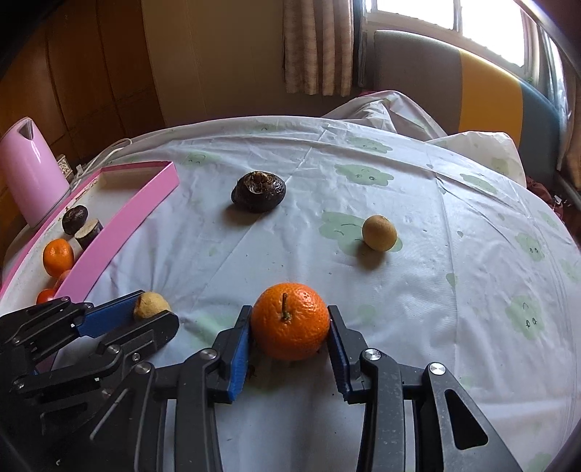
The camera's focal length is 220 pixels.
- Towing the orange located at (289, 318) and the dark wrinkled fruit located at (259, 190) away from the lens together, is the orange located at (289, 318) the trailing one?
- Yes
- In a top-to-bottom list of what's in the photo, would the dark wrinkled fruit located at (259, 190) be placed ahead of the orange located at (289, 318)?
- Yes
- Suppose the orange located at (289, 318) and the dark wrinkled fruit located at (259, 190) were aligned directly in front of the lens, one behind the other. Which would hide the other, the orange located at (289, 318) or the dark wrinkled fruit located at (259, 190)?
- The orange
